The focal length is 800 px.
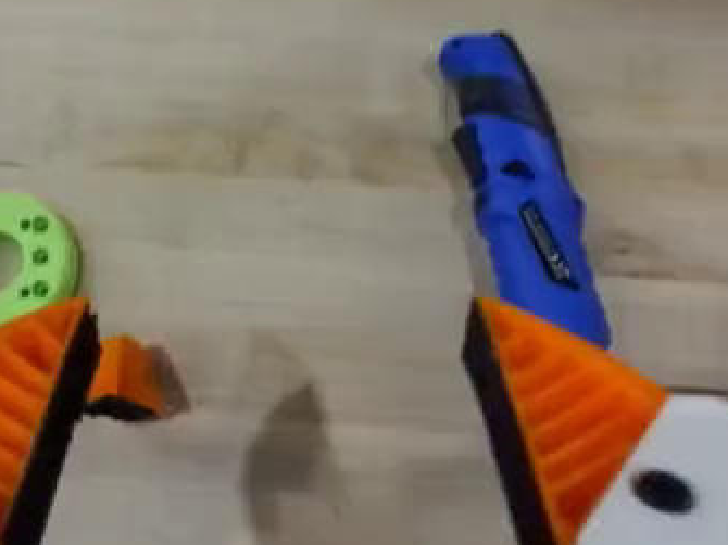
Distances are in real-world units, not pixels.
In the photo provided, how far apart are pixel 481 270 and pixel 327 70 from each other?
0.152 meters

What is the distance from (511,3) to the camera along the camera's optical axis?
0.494m

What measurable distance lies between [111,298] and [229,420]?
0.097 metres

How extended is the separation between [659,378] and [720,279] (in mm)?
65

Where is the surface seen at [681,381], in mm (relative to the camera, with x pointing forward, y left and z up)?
(435, -162, -56)

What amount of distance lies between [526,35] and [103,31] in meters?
0.261

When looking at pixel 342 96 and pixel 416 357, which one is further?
pixel 342 96

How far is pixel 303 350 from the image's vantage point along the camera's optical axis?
0.435 meters

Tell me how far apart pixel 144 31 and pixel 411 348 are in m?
0.259

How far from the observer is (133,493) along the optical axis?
414 mm

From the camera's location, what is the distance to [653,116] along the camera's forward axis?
0.474m

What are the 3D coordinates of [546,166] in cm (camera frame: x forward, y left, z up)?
(42.3, -9.2, 5.5)

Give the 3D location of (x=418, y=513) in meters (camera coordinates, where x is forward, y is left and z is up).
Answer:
(0.416, -0.027, -0.123)

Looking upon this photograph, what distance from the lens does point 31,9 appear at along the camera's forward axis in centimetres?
49.1

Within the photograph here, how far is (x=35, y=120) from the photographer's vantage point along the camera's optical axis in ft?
1.538

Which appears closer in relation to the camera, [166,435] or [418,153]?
[166,435]

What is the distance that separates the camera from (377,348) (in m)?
0.436

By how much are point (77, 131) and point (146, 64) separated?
61 mm

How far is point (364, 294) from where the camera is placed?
0.443 metres

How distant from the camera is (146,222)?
45.2 centimetres

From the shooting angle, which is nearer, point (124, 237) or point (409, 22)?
point (124, 237)
